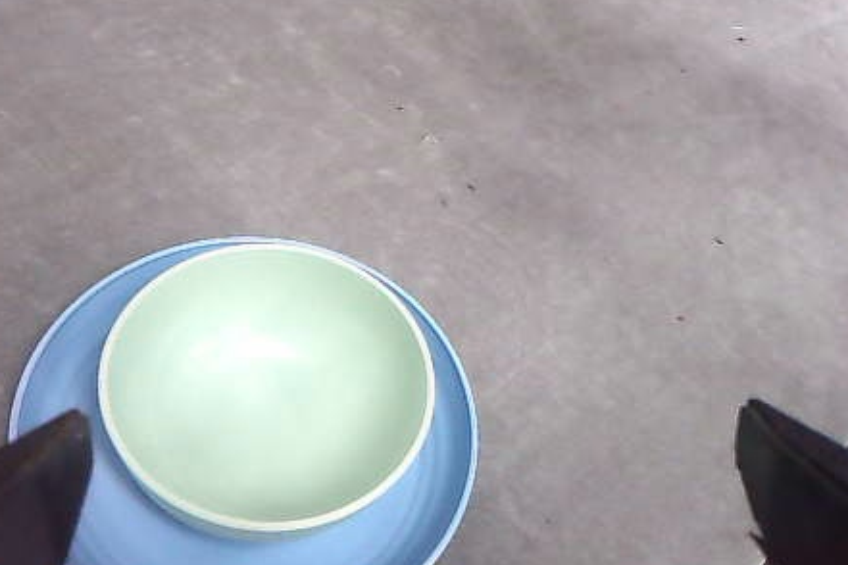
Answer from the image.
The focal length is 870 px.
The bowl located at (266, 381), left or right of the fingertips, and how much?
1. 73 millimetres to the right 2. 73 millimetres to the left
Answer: 2.
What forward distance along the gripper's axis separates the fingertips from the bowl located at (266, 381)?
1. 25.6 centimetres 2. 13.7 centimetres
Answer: 1.
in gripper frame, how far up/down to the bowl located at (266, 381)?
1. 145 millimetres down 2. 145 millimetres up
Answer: 1.
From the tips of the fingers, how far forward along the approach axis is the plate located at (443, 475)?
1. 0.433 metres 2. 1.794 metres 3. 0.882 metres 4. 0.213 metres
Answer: 4.
